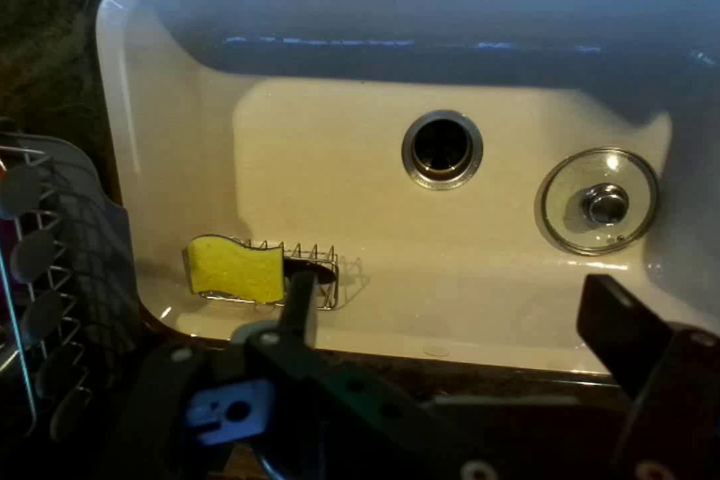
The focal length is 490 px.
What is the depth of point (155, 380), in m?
0.099
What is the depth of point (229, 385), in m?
0.111
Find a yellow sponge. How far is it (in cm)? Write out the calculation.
Location: (236, 269)
Edges: (187, 261), (282, 275)
Apparent span = √((282 − 187)² + (275 − 261)²) = 96 px
Real span ≈ 11.9 cm
Distance = focal length × real span / apparent span = 490 × 11.9 / 96 = 60.7 cm
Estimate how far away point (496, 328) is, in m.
0.685
